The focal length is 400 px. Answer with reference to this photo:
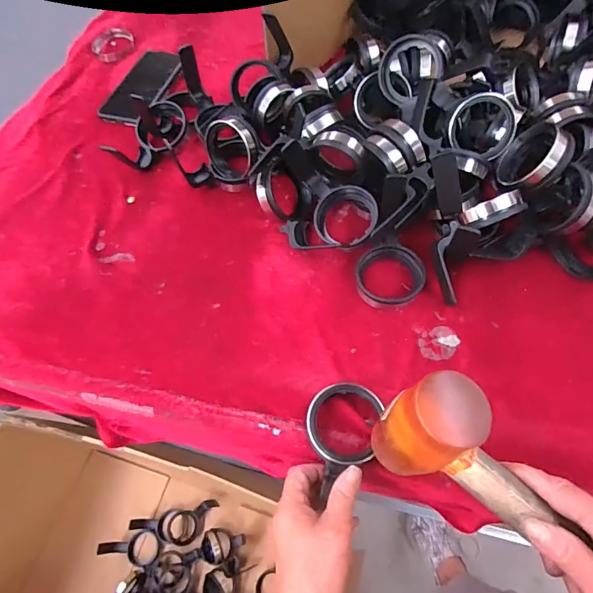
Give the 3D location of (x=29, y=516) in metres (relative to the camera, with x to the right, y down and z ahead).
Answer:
(-0.587, 0.484, 0.881)

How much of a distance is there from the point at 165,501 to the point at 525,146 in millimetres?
1029

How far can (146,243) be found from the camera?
1.600ft

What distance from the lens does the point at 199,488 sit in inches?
38.70

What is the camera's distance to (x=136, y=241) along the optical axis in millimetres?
490

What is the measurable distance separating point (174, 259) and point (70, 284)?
0.371 feet

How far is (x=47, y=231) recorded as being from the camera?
0.482 meters

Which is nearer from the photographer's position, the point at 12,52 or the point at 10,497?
the point at 10,497

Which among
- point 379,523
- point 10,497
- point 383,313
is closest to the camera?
point 383,313

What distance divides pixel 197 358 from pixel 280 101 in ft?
1.141

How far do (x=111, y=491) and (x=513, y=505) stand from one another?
3.493 ft

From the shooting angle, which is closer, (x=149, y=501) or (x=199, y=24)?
(x=199, y=24)

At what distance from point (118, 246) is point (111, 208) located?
6.2 cm

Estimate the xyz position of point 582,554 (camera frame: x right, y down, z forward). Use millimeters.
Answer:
(170, 153, 238)

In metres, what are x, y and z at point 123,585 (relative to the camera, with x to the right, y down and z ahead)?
(-0.375, 0.626, 0.870)

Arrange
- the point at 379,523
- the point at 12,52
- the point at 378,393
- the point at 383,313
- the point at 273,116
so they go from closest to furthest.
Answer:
the point at 378,393, the point at 383,313, the point at 273,116, the point at 379,523, the point at 12,52

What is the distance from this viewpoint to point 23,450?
840mm

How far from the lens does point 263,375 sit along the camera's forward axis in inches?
15.62

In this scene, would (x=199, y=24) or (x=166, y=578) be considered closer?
(x=199, y=24)

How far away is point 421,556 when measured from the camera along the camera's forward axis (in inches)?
34.80

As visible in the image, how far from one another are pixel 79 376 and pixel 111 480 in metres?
0.806

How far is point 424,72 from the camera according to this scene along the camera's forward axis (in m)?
0.528

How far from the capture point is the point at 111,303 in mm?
431
